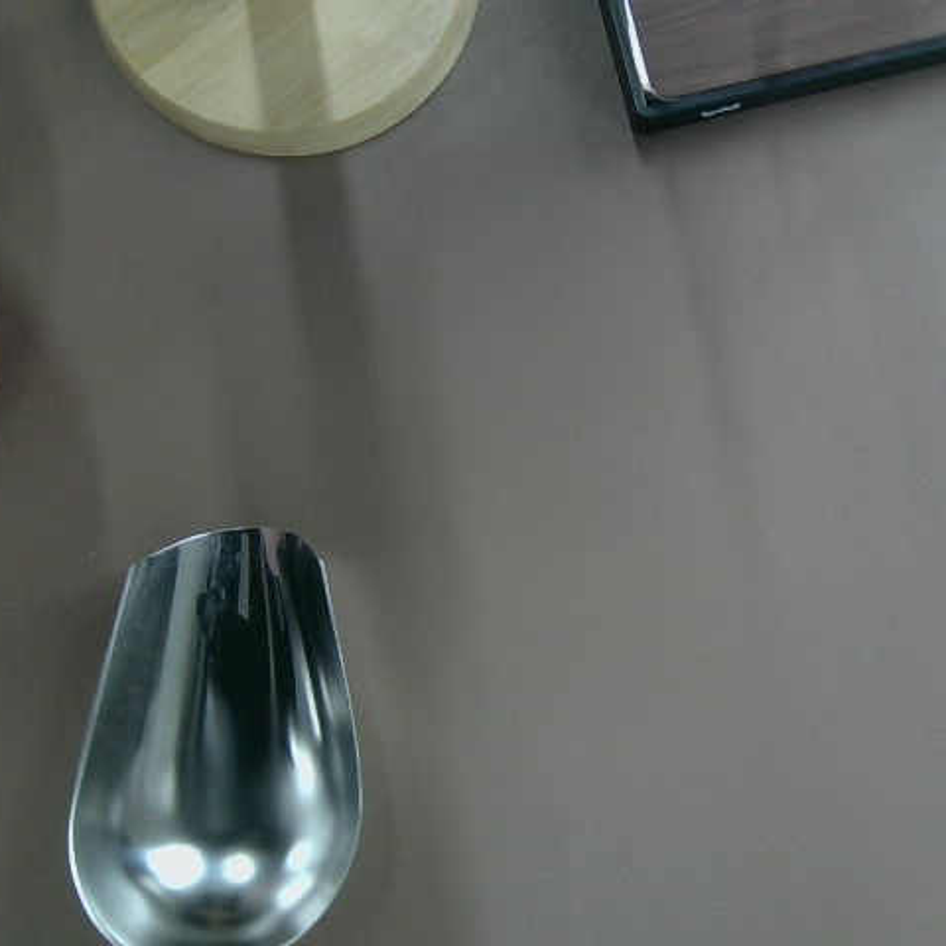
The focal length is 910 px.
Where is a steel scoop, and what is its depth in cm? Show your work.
Location: (213, 828)
Edges: (87, 737), (353, 737)
Span in pixels = 353 − 87 = 266 px
Actual span ≈ 9.0 cm
Distance = focal length × actual span ÷ span in pixels = 910 × 9.0 ÷ 266 = 30.8 cm
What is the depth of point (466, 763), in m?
0.348
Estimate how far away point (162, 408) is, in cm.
34.9
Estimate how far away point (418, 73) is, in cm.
35.1
